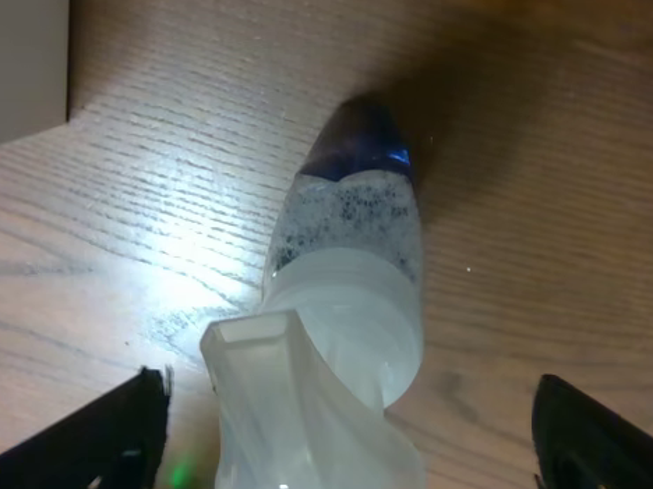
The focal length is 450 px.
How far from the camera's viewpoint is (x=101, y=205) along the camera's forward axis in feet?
0.781

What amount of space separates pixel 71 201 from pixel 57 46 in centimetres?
7.7

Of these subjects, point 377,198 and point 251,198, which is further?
point 251,198

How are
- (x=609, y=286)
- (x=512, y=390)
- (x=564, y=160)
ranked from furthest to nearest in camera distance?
(x=512, y=390) > (x=609, y=286) > (x=564, y=160)

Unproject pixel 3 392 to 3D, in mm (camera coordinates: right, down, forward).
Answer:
(-211, 97, 305)

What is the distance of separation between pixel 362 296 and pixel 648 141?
0.578ft

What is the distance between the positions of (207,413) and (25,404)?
0.122m

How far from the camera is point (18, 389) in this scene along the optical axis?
0.991 feet

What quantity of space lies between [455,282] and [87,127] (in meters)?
0.199

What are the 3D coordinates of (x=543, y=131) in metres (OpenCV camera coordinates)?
(0.098, -0.051, 0.200)

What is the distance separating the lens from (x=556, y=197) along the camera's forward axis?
0.695 feet

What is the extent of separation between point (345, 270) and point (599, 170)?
0.534 ft

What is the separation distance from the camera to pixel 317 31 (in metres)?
0.192

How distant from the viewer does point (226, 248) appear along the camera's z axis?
0.794 feet

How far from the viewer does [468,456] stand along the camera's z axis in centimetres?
29.1

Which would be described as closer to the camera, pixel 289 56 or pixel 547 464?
pixel 547 464

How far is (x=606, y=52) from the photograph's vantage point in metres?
0.183

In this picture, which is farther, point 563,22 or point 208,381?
point 208,381

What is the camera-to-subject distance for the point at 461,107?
0.199 meters

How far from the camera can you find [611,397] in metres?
0.260

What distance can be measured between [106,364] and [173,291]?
75mm

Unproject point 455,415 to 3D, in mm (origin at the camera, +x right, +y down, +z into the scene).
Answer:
(80, 107, 277)

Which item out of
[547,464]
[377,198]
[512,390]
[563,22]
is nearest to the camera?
[547,464]
